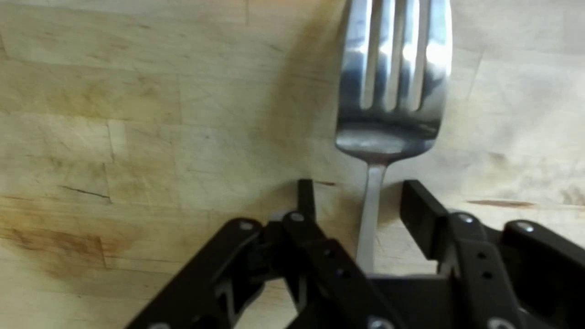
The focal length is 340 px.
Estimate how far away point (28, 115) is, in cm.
15.8
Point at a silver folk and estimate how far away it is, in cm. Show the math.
Position in the image: (386, 133)
Opposite edges: (335, 131), (436, 138)
Span in pixels = √((436 - 335)² + (138 - 131)²) = 101 px
Physical span ≈ 4.0 cm
Depth = focal length · physical span / span in pixels = 340 · 4.0 / 101 = 13.5 cm
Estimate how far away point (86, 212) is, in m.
0.181
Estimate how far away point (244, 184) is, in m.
0.170
